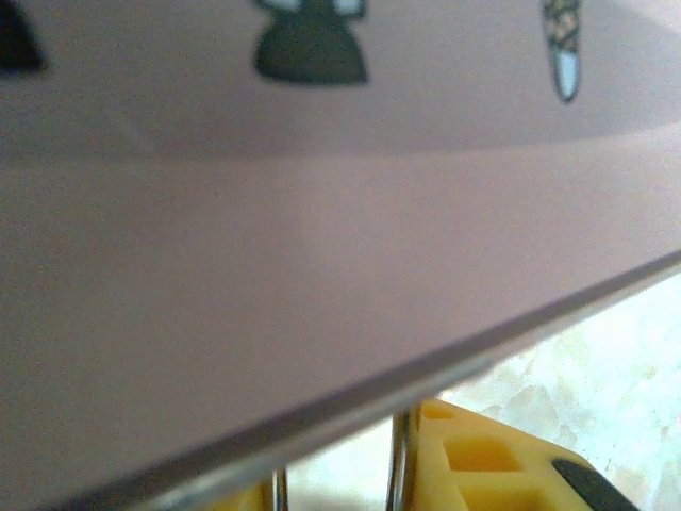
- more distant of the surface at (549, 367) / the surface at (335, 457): The surface at (549, 367)
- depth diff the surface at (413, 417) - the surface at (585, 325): -13.0 cm
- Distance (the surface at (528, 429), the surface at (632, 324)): 10.4 cm
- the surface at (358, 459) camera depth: 13.2 cm
